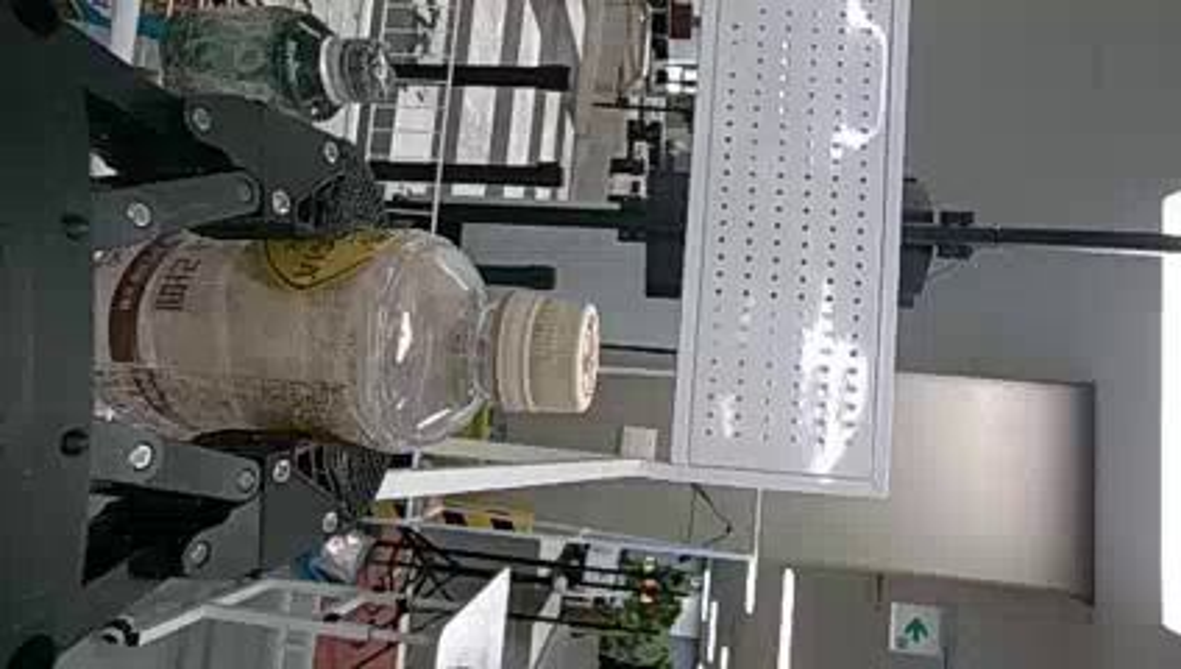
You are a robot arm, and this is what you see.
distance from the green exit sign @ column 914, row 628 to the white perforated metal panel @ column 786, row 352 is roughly 296.2 cm
